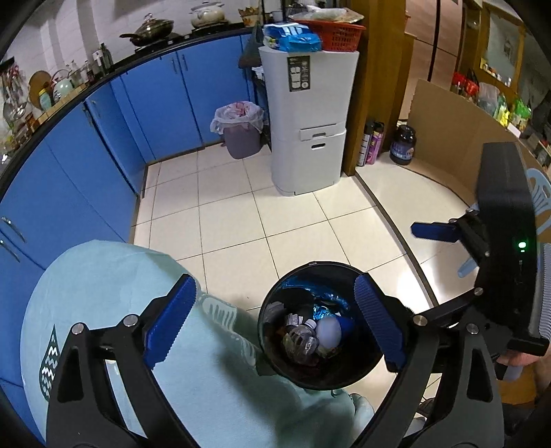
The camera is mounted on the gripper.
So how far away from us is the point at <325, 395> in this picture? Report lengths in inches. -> That's 10.9 inches.
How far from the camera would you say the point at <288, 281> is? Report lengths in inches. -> The depth is 14.4 inches.
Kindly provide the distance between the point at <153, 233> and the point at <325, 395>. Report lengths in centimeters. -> I'd say 105.4 centimeters.
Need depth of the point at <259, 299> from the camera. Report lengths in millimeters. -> Around 776 millimeters.
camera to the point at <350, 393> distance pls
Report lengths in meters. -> 0.533 meters from the camera.
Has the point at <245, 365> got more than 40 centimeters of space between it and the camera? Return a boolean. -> False
